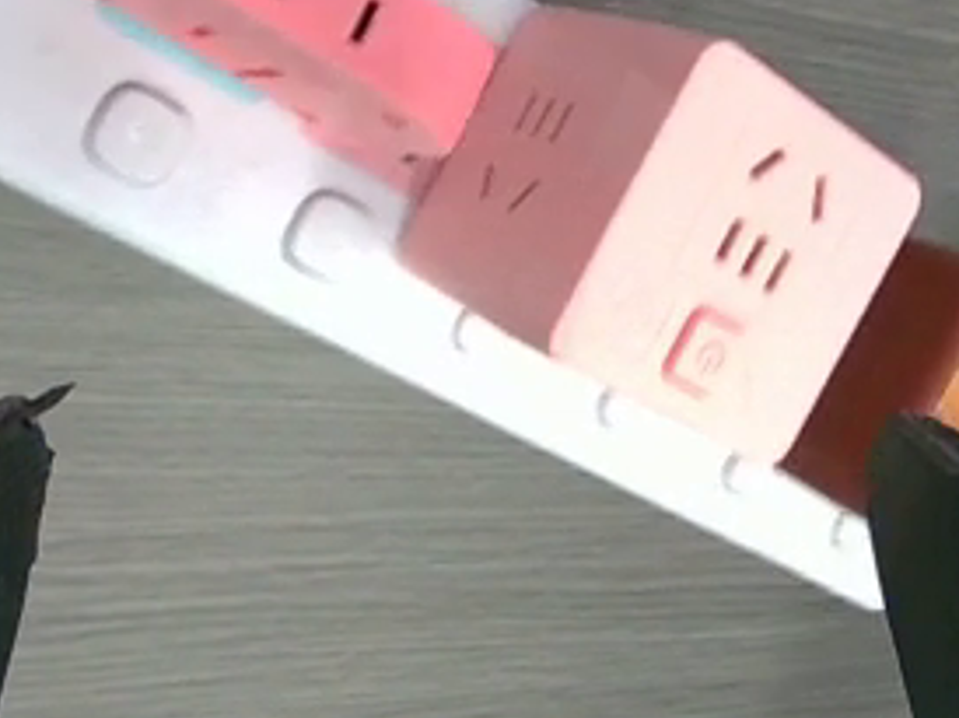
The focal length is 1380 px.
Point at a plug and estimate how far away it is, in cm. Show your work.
Position in the image: (645, 208)
Edges: (580, 368), (749, 57)
Size in pixels = √((749 - 580)² + (368 - 57)²) = 354 px
Actual size ≈ 5.7 cm
Depth = focal length × actual size / size in pixels = 1380 × 5.7 / 354 = 22.2 cm
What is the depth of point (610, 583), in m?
0.36
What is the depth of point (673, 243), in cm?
22.3
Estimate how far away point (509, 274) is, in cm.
23.1
